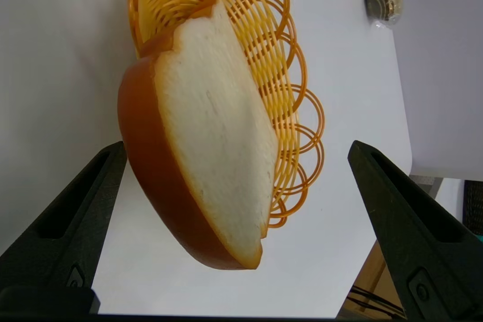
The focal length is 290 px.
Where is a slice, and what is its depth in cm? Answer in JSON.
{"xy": [200, 139], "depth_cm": 10.3}
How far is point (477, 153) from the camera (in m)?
0.451
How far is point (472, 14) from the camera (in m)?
0.361
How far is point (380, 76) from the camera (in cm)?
41.1
